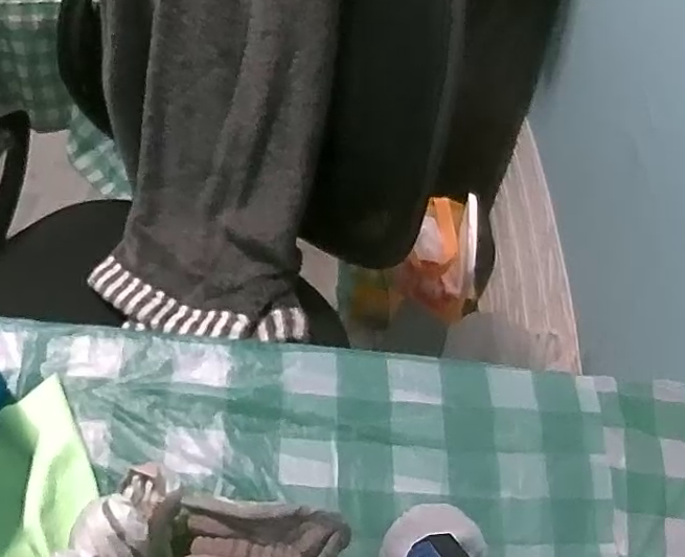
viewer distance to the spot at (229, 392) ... 15.5 in
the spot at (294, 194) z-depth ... 24.8 in
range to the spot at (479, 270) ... 48.8 in
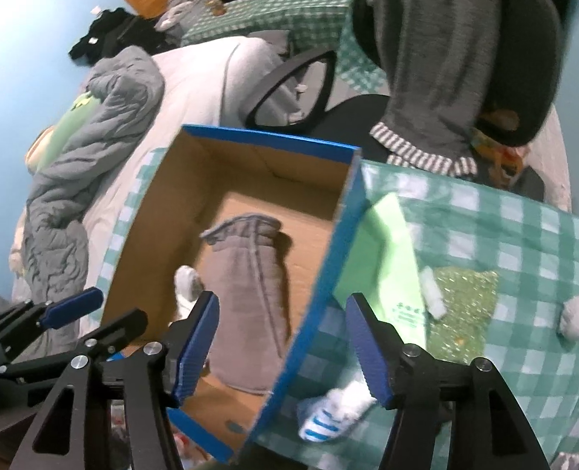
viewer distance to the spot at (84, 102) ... 37.9 in
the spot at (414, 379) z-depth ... 2.5 in
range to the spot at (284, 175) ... 12.9 in
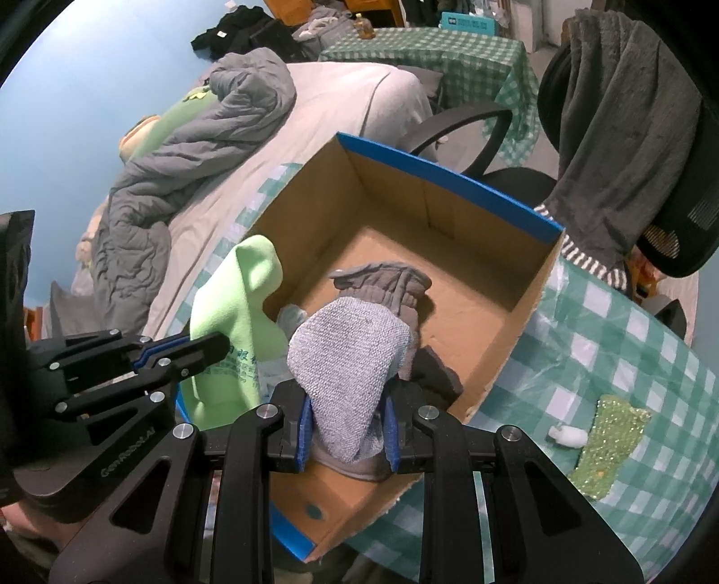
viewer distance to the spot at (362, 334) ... 3.6 in
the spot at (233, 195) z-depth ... 33.2 in
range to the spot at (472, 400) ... 5.8 in
